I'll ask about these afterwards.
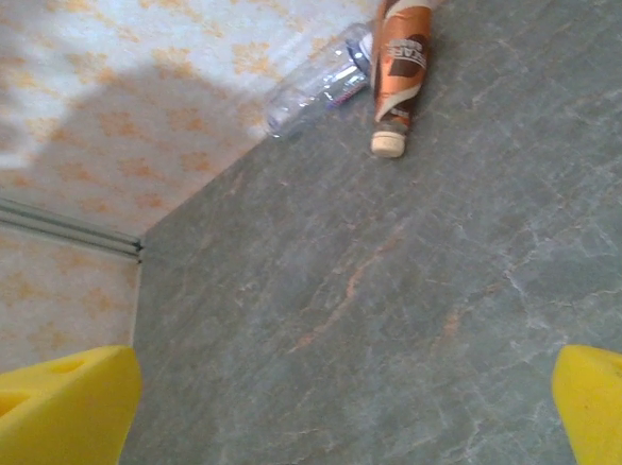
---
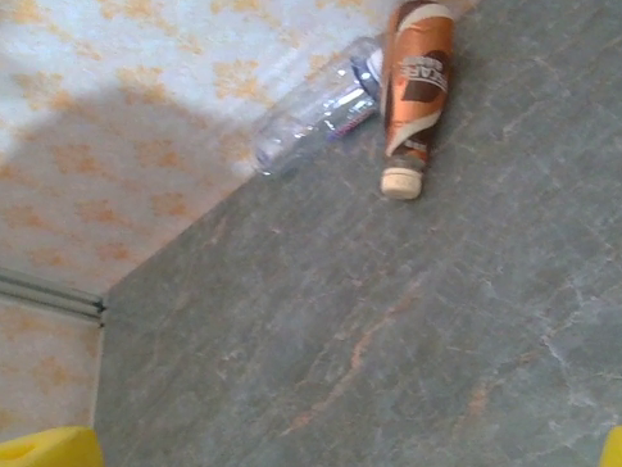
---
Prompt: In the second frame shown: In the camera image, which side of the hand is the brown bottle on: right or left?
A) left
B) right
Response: B) right

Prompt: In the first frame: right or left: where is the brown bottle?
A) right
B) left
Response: A) right

